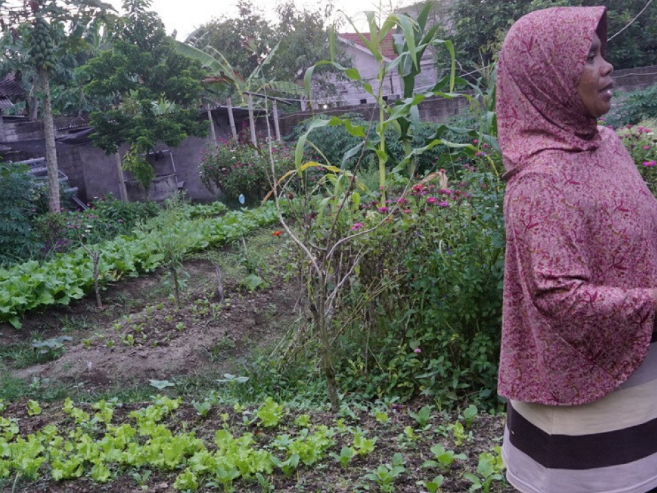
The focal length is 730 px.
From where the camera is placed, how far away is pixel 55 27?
11.6 meters

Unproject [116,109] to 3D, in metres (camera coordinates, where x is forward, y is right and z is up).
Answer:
(14.49, -4.27, 2.76)

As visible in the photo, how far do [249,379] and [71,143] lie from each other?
1283cm

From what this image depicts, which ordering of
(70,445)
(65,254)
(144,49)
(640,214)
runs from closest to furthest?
1. (640,214)
2. (70,445)
3. (65,254)
4. (144,49)

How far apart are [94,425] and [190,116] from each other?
1201 cm

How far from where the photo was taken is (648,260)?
1.58m

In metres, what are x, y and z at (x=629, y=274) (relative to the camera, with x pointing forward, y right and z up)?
(1.57, 0.65, -0.06)

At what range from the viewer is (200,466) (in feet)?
8.99

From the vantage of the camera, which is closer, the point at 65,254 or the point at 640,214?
the point at 640,214

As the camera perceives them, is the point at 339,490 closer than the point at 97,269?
Yes

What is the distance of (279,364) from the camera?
4340mm

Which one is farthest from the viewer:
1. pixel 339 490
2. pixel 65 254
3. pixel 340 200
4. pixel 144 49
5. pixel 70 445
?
pixel 144 49

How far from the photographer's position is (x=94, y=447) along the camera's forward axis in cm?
306

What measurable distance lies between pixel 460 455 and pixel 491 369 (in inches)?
36.6

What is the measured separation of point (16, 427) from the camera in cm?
353

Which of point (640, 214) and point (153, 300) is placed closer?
point (640, 214)

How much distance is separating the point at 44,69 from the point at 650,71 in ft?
34.1

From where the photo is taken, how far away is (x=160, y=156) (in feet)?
54.7

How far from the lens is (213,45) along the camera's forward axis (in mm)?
21815

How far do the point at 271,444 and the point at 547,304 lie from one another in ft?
5.80

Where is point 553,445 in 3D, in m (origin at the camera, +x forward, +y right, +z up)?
(1.64, 0.50, -0.44)

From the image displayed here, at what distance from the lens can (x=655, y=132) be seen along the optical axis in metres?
9.06

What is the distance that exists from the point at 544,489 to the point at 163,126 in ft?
44.2
